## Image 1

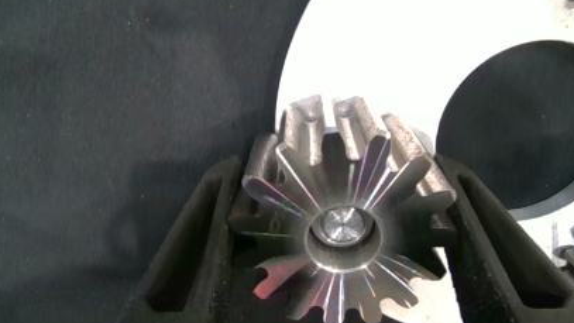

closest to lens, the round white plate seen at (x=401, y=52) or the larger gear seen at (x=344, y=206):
larger gear
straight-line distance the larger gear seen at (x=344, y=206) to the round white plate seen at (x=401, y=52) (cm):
5
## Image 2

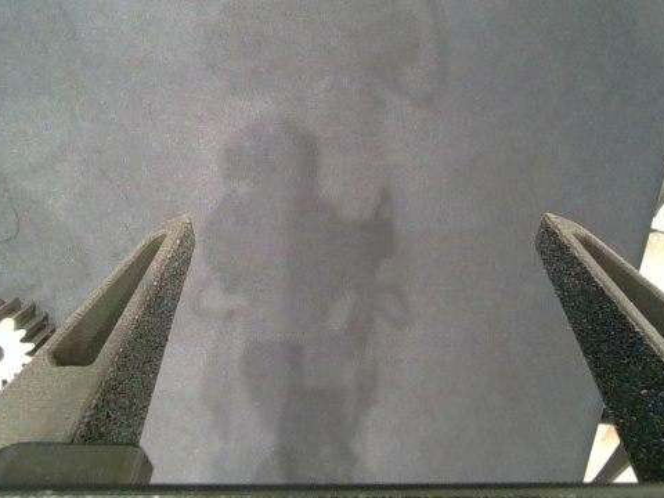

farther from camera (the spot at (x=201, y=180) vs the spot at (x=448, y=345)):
spot at (x=448, y=345)
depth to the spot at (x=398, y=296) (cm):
34
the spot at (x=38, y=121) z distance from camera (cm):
27
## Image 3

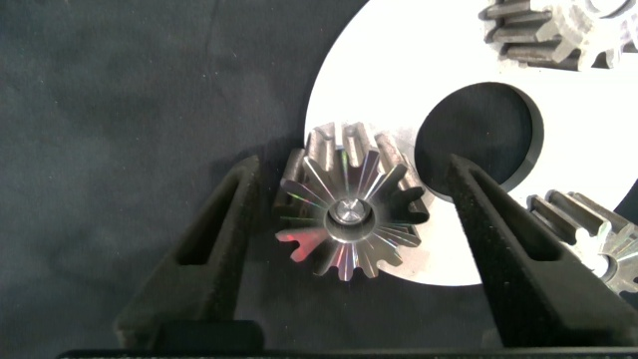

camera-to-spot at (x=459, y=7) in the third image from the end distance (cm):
12
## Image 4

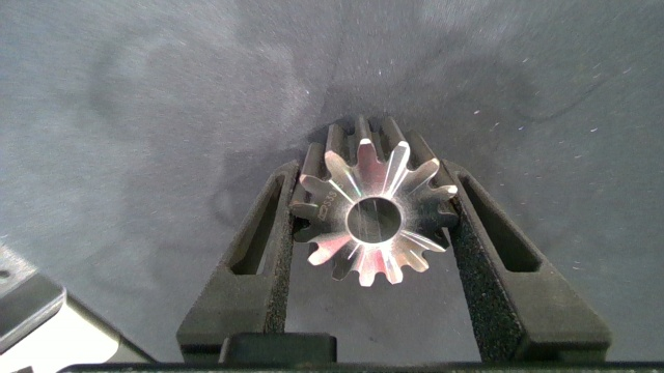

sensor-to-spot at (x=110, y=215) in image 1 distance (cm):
14
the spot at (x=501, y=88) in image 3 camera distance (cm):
13
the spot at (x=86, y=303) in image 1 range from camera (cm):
16
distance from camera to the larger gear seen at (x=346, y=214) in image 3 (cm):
11
